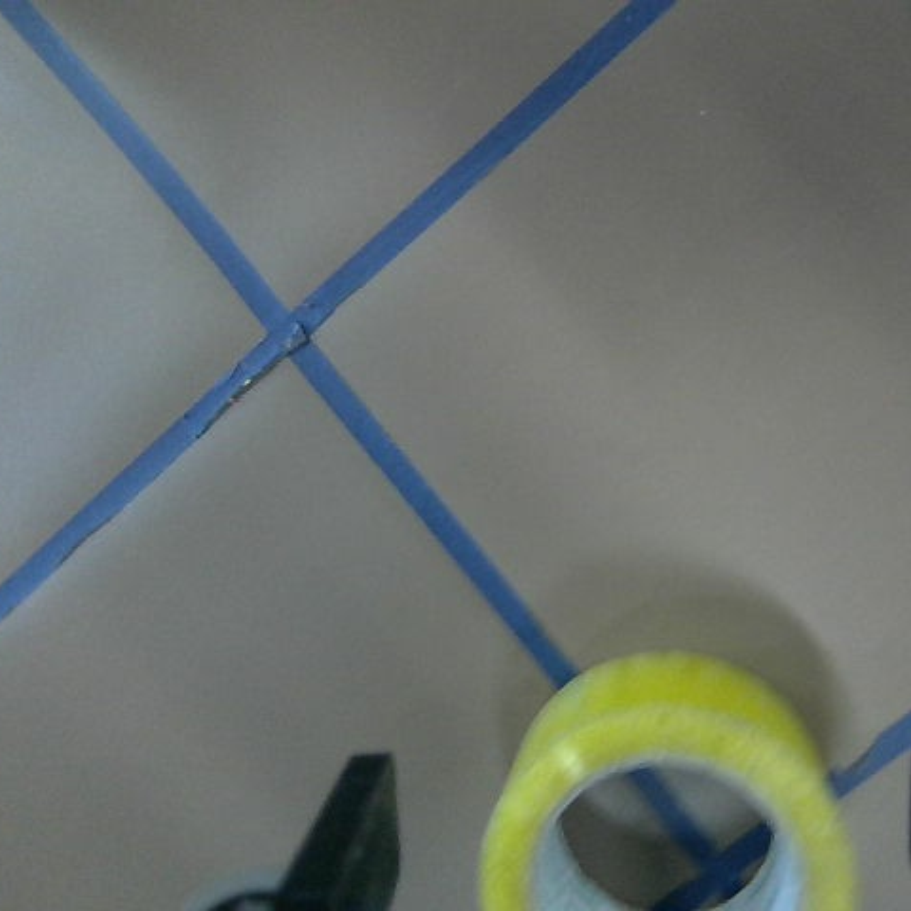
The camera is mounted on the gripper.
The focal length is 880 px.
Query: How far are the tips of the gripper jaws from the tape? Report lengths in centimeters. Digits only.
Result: 9.7
